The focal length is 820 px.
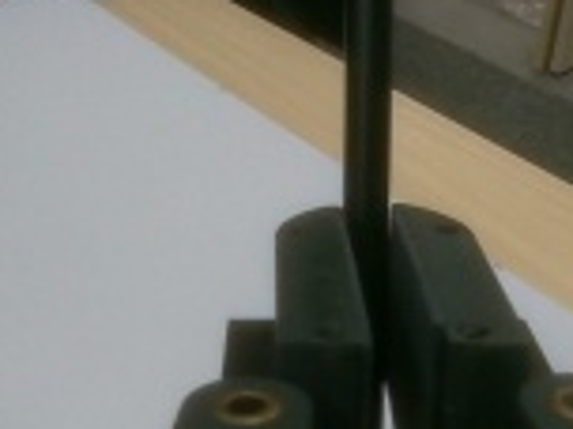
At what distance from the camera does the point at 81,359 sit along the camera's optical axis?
1.053 feet

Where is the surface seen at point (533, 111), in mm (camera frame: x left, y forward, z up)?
(-523, 1736, 219)

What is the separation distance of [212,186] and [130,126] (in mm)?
73

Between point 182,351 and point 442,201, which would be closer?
point 182,351

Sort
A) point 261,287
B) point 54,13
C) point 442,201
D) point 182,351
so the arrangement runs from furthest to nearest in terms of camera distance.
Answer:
point 54,13 > point 442,201 > point 261,287 > point 182,351

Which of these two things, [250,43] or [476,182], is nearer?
[476,182]

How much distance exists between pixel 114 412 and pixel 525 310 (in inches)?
6.68

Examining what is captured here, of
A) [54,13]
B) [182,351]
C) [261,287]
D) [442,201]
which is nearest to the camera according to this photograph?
[182,351]

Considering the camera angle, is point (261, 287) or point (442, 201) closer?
point (261, 287)

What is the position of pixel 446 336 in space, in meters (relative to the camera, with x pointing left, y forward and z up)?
(-0.014, 0.072, -0.011)

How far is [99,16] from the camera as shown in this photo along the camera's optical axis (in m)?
0.55

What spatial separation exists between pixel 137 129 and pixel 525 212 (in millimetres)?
209

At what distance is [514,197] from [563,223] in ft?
0.10

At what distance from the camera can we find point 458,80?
183.3cm

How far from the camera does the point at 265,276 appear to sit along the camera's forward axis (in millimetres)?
356

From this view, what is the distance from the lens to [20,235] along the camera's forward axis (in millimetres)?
379

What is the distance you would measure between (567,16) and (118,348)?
5.345ft

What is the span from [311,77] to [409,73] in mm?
1393

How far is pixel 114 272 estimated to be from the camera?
35.8 cm

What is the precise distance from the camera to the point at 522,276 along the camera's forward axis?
15.04 inches

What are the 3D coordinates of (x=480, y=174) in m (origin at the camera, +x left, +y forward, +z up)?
(-0.105, 0.445, 0.021)

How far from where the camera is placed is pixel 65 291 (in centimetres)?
35.0

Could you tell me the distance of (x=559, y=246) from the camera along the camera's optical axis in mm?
399
